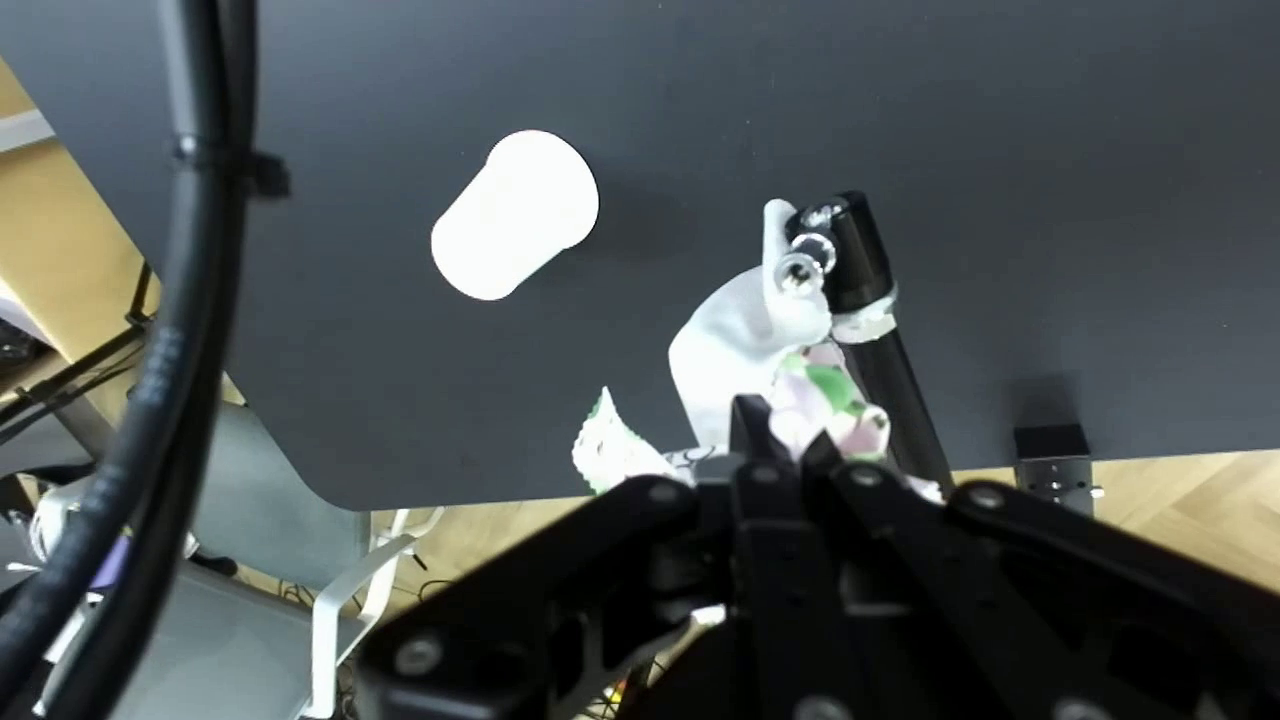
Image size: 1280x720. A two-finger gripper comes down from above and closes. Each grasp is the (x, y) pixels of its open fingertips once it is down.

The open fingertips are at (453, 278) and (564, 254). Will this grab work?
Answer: Yes

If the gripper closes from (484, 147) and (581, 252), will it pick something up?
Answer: No

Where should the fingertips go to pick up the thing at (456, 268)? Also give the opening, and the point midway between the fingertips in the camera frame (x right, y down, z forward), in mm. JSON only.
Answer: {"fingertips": [[447, 187], [543, 283]], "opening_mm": 85, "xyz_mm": [-96, -83, 478]}

